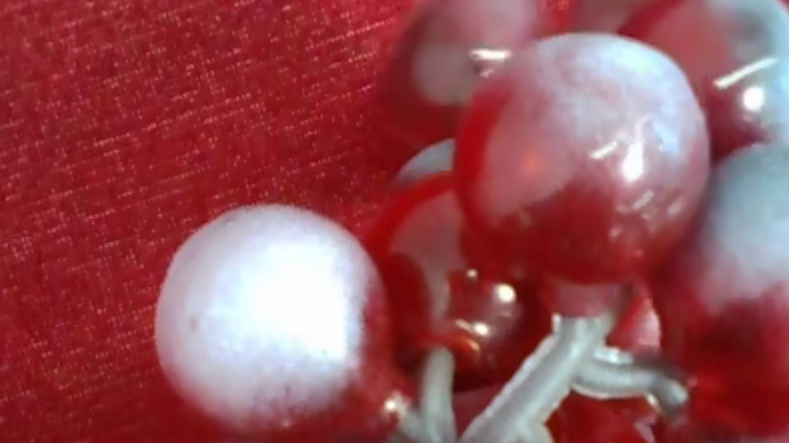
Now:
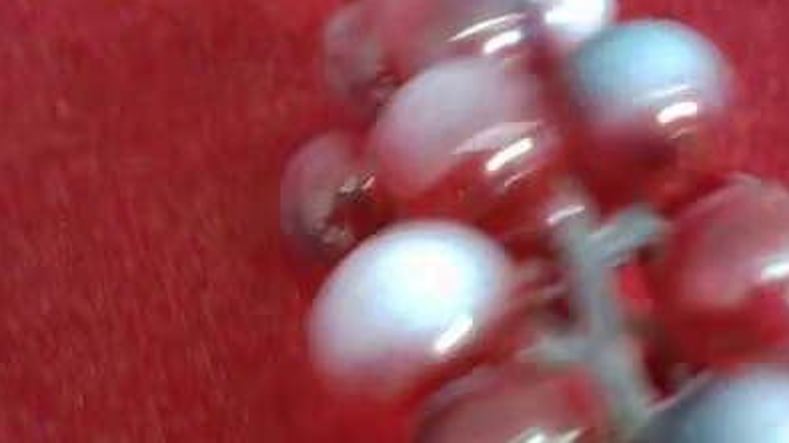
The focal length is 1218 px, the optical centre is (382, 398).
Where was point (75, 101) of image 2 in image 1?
out of view
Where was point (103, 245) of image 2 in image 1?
out of view
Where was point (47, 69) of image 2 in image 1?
out of view
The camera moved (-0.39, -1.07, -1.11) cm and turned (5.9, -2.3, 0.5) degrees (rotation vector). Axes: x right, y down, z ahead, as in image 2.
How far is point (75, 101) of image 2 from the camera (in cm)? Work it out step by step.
Match in image 1: out of view, so can't triangulate
Depth ≈ 19.4 cm
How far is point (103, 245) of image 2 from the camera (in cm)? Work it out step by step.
Match in image 1: out of view, so can't triangulate
Depth ≈ 19.5 cm
